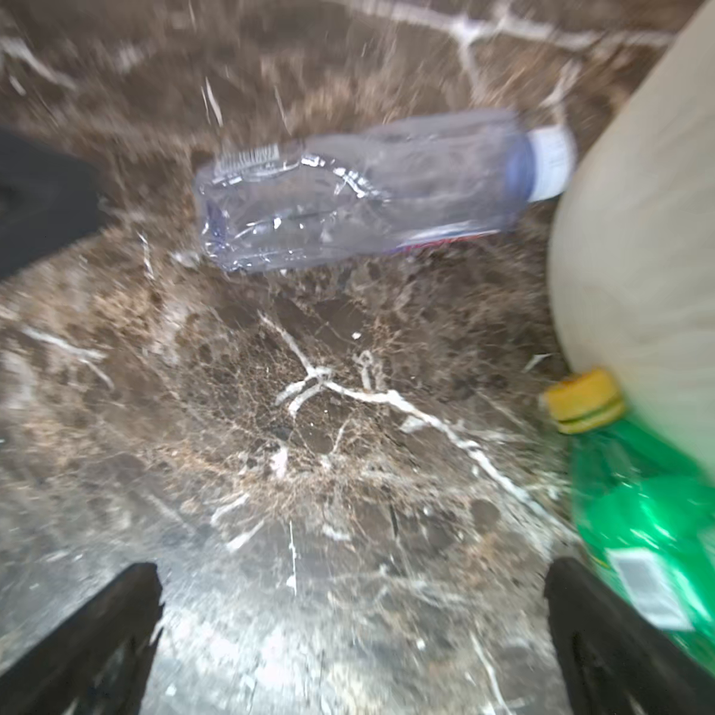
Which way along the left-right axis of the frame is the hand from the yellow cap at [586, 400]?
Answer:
Left
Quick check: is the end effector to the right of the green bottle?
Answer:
No
